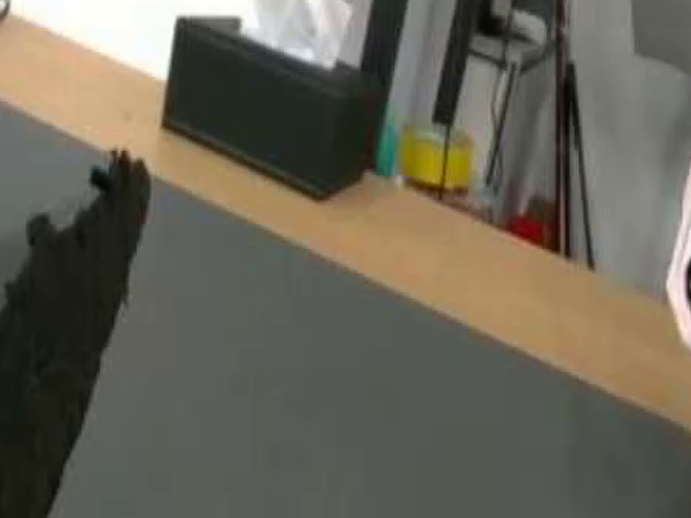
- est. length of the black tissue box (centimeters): 23.0
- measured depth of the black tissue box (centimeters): 76.2
